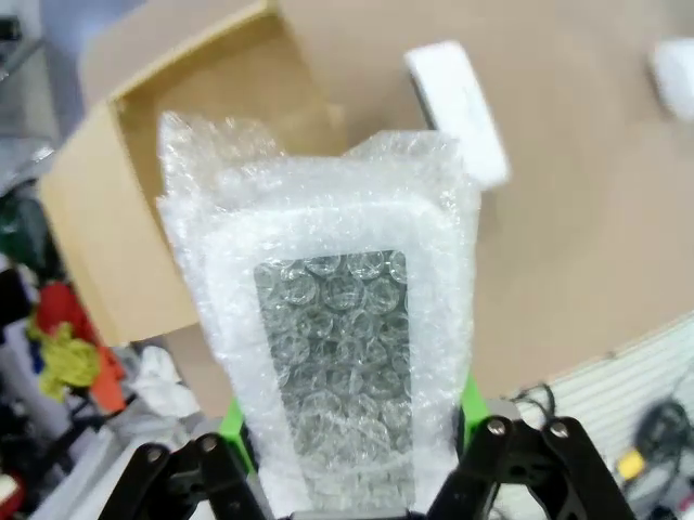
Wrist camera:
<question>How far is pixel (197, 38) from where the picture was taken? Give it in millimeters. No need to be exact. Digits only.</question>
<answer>286</answer>
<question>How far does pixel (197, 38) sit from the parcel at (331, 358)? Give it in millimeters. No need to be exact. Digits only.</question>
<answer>316</answer>
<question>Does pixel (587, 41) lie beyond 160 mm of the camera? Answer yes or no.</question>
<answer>Yes</answer>
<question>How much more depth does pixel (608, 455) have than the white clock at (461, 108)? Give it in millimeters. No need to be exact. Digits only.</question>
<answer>317</answer>
